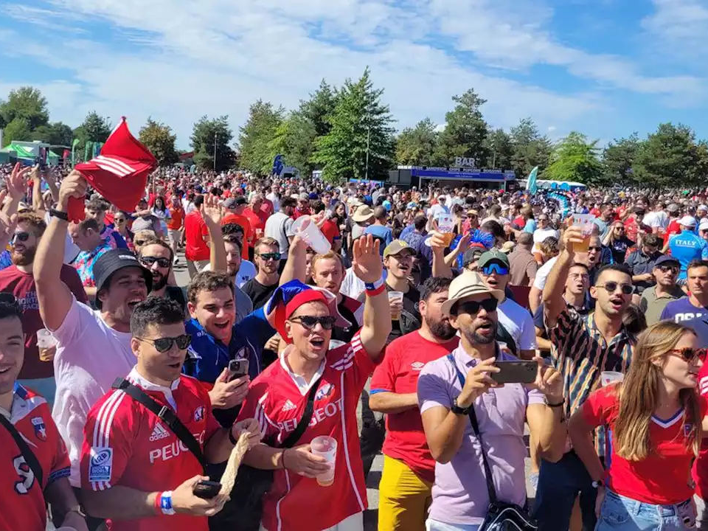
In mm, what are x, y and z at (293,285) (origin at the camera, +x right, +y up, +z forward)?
(-312, -103, 3286)

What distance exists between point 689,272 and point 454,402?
3385 mm

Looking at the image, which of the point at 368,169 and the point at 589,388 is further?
the point at 368,169

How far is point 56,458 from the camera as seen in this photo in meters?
2.46

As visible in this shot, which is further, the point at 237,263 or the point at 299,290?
the point at 237,263

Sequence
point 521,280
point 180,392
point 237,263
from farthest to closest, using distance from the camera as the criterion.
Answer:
1. point 521,280
2. point 237,263
3. point 180,392

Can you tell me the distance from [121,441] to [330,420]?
100 cm

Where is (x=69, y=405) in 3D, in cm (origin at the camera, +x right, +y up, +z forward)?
(-142, -70, 315)

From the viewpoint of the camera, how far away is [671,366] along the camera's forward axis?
306cm

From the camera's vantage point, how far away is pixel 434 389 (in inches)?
117

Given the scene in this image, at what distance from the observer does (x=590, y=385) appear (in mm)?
3781

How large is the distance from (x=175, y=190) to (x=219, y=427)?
63.9 feet

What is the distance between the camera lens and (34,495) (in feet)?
7.43

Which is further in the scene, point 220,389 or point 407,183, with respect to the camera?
point 407,183

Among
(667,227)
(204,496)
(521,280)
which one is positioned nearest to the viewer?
(204,496)

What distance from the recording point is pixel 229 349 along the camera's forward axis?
139 inches

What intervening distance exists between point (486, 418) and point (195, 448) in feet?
4.34

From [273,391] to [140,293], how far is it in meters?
1.04

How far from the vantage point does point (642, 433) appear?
303cm

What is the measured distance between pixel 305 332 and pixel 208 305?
0.71 meters

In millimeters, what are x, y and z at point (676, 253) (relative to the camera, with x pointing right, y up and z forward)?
(4120, 156, 8541)

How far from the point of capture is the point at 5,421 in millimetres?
2231

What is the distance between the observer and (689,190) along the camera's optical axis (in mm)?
47865
